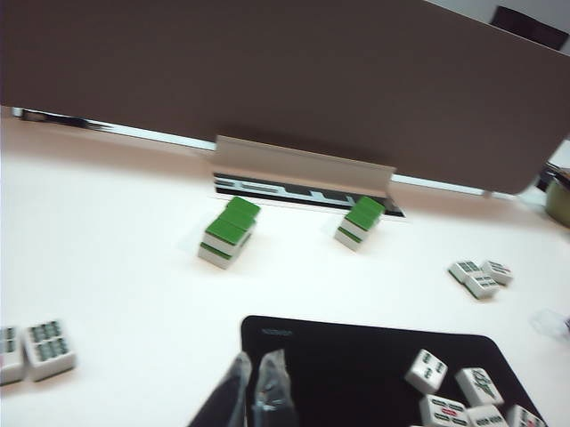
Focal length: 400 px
[request] Is the white mahjong tile at (x=426, y=373) sitting left or right of the fingertips?
[reply] Right
[request] Along the direction of approach, how far does the white mahjong tile at (x=426, y=373) lie ahead of the tips (cm)? Round it. Say it as you would aloud.
[reply] Twenty-five centimetres
